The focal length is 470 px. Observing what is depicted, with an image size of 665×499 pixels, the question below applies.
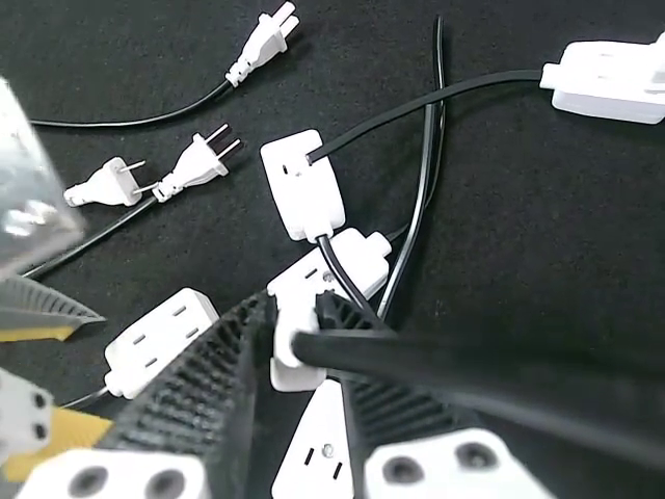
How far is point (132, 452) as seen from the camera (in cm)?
7.9

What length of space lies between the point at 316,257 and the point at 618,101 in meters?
0.153

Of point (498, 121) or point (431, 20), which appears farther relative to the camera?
point (431, 20)

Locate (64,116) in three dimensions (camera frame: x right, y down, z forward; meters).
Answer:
(-0.154, -0.074, 0.280)

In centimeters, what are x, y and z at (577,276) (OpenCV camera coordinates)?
(10.9, 1.5, 20.6)

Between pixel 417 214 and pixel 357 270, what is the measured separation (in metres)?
0.040

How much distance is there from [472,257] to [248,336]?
0.134 metres

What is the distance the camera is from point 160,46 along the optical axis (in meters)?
0.286

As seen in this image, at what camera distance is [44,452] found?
0.144 metres

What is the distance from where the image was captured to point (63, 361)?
0.230 m

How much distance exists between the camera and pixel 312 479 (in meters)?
0.183

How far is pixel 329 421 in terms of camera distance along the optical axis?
0.187 metres

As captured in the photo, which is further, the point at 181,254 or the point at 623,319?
the point at 181,254

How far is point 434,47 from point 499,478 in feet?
0.755

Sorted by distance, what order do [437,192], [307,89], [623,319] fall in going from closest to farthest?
[623,319], [437,192], [307,89]

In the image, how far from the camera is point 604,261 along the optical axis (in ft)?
0.676

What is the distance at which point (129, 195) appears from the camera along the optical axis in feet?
0.797
